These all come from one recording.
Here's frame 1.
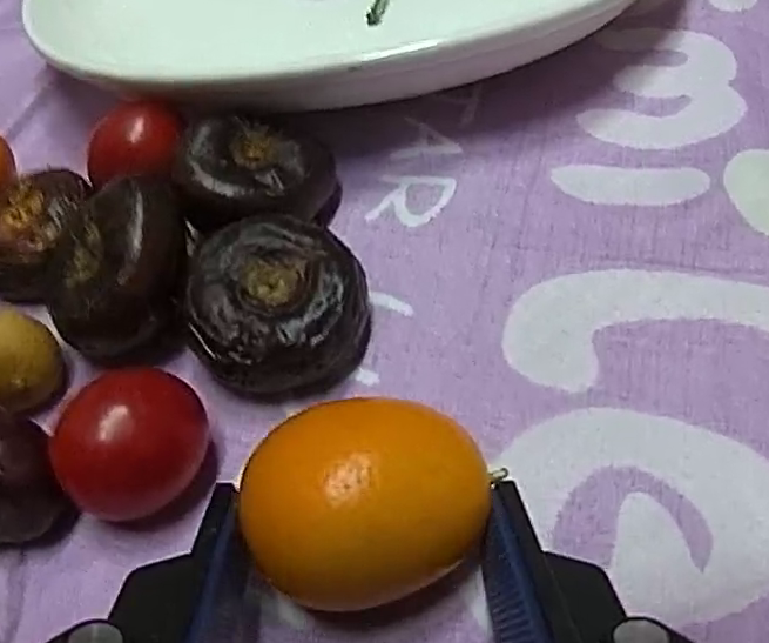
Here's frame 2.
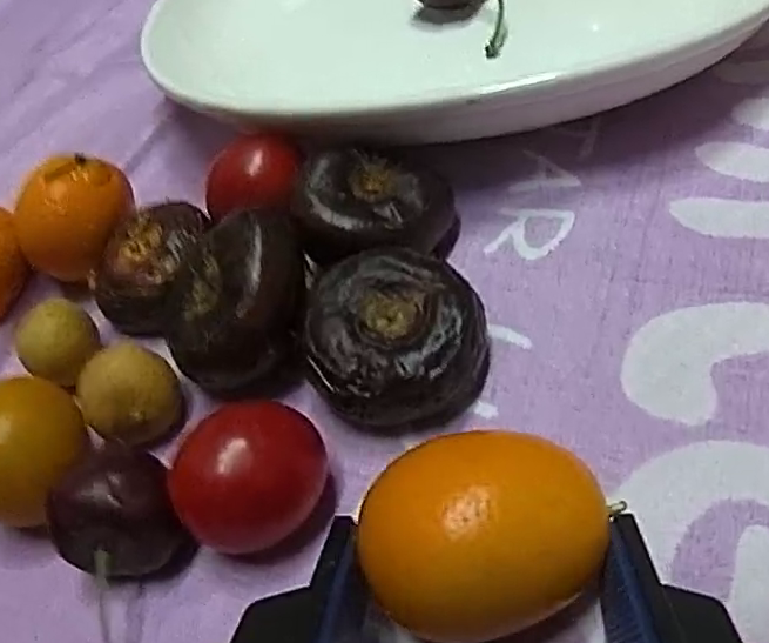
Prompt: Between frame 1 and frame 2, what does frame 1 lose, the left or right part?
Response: Left.

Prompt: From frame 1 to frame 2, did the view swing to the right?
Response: No.

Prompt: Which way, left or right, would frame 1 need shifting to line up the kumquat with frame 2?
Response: Right.

